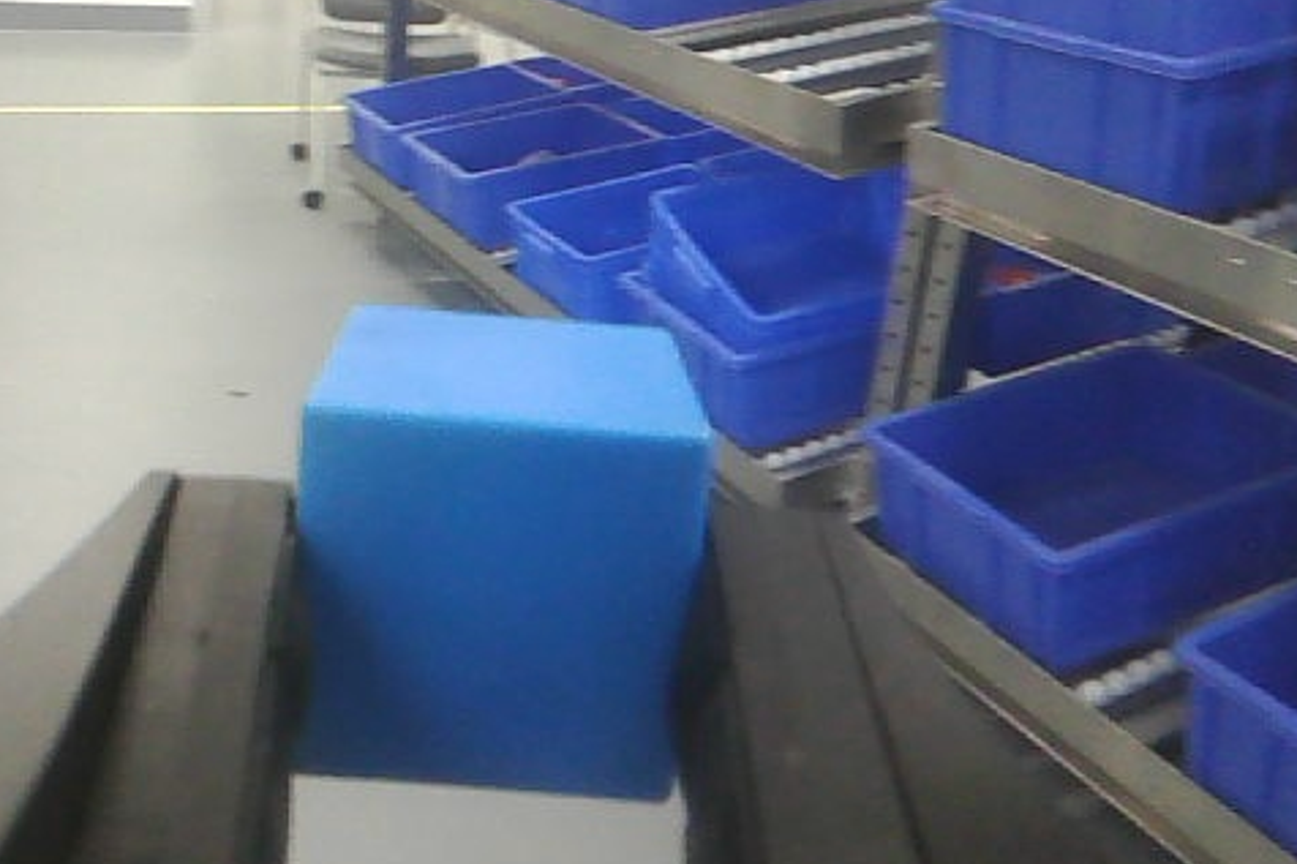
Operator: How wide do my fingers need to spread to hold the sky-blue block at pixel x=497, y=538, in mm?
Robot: 31 millimeters
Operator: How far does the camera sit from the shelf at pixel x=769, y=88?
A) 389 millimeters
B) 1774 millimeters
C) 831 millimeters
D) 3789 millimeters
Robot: B)
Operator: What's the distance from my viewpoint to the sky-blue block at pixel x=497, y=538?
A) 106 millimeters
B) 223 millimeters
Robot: A)
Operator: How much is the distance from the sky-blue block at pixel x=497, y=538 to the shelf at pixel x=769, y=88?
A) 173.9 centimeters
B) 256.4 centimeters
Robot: A)
